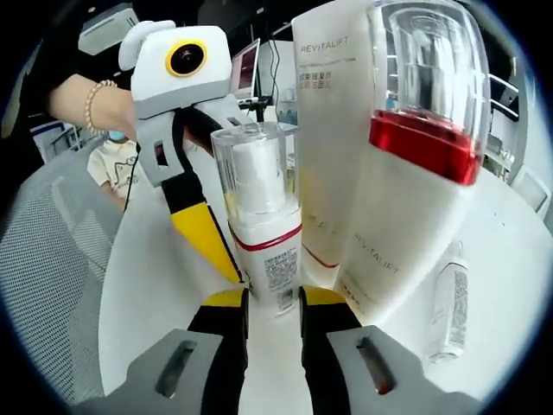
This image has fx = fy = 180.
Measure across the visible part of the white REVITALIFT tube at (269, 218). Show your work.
Physical size ≈ 2.7 cm
Edges: (229, 220), (300, 217)
Apparent size = √((300 − 229)² + (220 − 217)²) = 71 px
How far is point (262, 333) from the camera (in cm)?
10.6
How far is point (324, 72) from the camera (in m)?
0.063
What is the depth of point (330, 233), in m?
0.100
